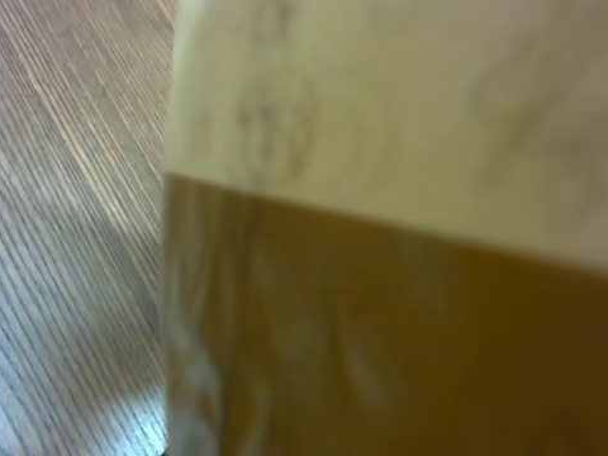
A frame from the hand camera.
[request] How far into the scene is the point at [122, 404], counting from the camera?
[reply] 21.3 cm
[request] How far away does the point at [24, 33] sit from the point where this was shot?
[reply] 25.3 cm
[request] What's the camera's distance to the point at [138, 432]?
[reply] 21.3 cm
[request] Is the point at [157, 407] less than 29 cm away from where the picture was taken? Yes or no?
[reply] yes
